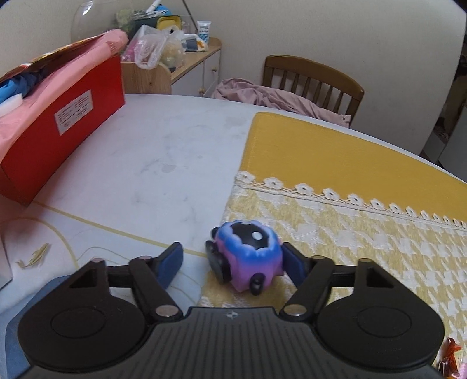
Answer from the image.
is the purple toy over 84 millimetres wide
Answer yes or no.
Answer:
no
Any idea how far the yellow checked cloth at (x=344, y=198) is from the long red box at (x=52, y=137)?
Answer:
377 millimetres
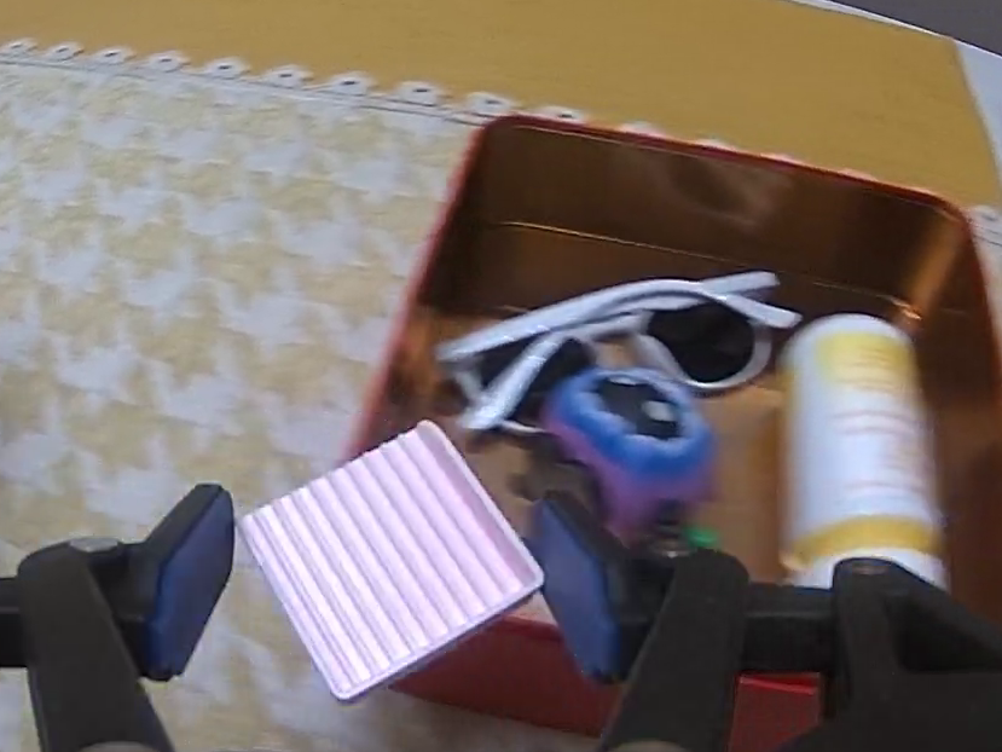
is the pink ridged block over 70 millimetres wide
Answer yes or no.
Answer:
no
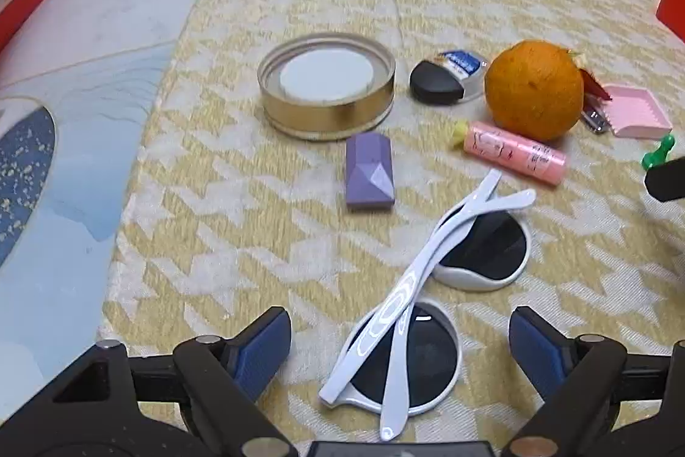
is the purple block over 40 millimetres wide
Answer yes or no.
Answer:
no
